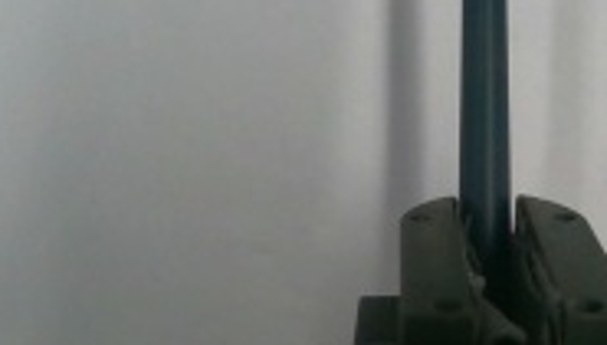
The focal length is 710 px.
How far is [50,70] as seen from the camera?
0.506 feet

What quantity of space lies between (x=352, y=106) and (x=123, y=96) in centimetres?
4.6

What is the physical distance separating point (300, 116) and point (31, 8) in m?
0.06

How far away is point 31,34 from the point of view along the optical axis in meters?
0.16

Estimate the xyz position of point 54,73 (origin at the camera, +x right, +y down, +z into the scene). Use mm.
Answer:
(-49, -19, 154)

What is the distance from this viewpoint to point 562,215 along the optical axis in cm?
9.3

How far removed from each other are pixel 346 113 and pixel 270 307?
4.2 centimetres

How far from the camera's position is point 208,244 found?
14.5cm

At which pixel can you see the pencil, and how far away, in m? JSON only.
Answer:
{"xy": [487, 34], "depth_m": 0.100}

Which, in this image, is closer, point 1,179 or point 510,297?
point 510,297

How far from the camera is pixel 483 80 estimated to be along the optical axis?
99 millimetres

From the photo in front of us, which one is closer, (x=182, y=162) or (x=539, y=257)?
(x=539, y=257)

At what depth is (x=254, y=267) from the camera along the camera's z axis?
0.471ft

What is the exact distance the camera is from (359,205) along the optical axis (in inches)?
5.63

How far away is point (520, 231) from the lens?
94 millimetres

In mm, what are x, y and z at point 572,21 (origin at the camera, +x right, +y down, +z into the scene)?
(56, -31, 143)

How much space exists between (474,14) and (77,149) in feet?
0.28
